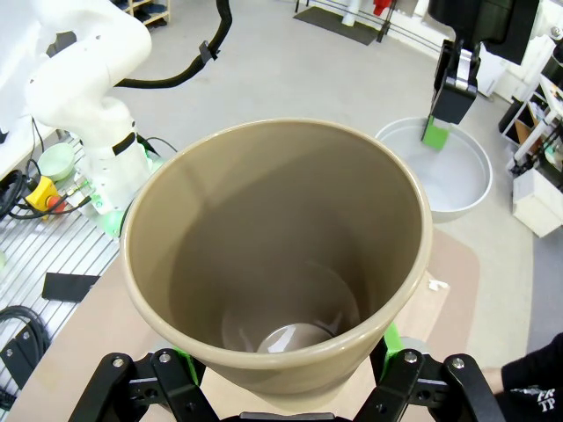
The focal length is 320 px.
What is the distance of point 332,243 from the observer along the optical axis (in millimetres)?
146

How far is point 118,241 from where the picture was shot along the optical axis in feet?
2.070

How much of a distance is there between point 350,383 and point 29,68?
1.043 m

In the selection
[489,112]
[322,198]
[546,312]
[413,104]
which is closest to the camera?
[322,198]

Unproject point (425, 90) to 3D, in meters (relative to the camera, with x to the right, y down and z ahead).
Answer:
(1.331, -1.210, 2.681)

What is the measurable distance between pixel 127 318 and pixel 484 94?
3.896 m

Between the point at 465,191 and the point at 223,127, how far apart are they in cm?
186.3

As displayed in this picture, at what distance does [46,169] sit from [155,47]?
2.400 meters

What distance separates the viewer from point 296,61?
2564mm

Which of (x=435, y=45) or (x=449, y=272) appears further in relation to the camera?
(x=435, y=45)

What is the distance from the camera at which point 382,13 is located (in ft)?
10.449

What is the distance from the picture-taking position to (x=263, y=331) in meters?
0.179

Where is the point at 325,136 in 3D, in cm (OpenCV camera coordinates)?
(1.4, -2.9, 11.1)

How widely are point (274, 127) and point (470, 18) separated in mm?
173

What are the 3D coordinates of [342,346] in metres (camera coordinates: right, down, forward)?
(0.012, 0.027, 0.063)

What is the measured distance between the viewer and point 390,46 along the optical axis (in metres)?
3.155

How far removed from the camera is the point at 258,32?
2828 mm

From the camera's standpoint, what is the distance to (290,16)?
10.521ft

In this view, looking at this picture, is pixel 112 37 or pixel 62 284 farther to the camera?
pixel 62 284

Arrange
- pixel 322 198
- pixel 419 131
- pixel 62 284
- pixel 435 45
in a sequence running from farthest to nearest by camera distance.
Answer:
pixel 435 45 → pixel 62 284 → pixel 419 131 → pixel 322 198

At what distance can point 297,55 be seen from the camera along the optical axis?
8.613 ft

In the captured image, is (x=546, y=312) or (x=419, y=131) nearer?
(x=419, y=131)

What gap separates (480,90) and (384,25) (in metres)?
1.377
